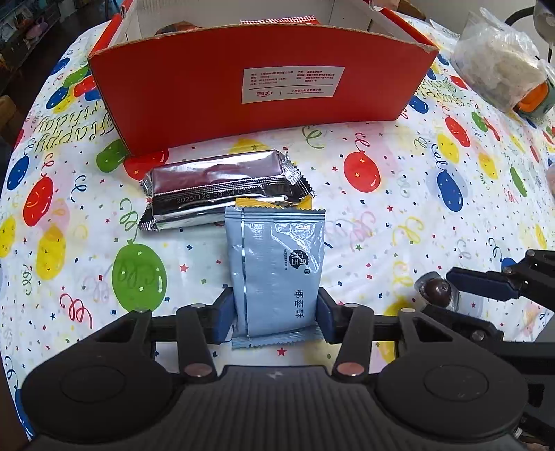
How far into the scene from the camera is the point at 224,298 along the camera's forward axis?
128 mm

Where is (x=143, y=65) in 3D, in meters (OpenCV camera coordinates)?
(-0.082, -0.103, 0.121)

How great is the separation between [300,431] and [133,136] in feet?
0.702

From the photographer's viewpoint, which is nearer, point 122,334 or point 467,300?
point 122,334

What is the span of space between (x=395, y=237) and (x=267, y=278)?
12.1 cm

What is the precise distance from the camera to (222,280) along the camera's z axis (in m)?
0.171

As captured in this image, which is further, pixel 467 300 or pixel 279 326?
pixel 467 300

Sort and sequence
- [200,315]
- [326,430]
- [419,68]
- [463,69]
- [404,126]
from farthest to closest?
[463,69]
[404,126]
[419,68]
[200,315]
[326,430]

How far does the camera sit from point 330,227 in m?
0.195

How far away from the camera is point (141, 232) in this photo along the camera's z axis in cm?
17.6

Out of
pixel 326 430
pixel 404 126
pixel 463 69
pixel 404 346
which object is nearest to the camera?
pixel 326 430

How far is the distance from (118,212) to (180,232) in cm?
5.8

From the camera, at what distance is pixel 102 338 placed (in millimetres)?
70

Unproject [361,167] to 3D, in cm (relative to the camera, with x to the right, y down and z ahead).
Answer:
(7.9, -5.8, 22.2)

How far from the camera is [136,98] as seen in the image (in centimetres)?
14.3

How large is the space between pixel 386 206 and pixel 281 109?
0.122 meters

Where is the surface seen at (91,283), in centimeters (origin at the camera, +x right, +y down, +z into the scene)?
(-13.7, 3.9, 15.6)

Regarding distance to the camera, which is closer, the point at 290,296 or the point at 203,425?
the point at 203,425

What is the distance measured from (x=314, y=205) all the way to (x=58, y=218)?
22.3 centimetres

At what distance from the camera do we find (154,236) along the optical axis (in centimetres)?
17.6

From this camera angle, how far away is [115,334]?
76 millimetres

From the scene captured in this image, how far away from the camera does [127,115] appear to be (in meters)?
0.155

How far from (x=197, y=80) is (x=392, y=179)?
185 millimetres
